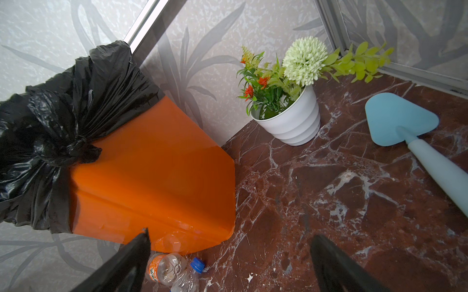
Input: Would moving right or moving left take the gripper away from the white flower pot at pixel (x=295, y=126)?
Output: Left
Input: Is the straight-line distance between the gripper's fingertips and the blue trowel at most 0.4 m?
Output: Yes
